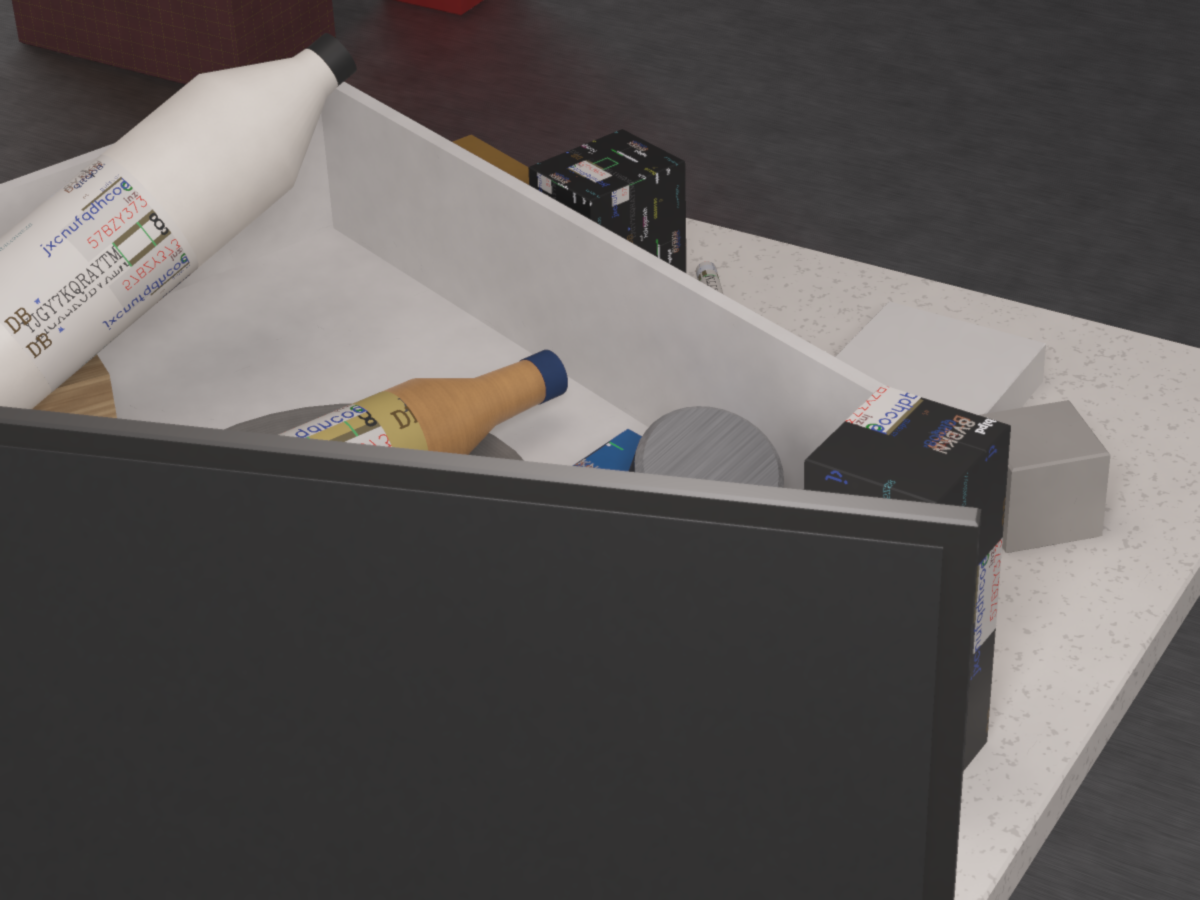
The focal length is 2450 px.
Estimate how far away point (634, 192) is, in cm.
153.3
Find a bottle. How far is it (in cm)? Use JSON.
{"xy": [153, 212], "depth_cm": 142.4}
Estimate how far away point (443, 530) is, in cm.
69.1
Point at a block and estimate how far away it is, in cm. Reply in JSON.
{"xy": [1052, 477], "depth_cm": 138.0}
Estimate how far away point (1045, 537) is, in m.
1.403
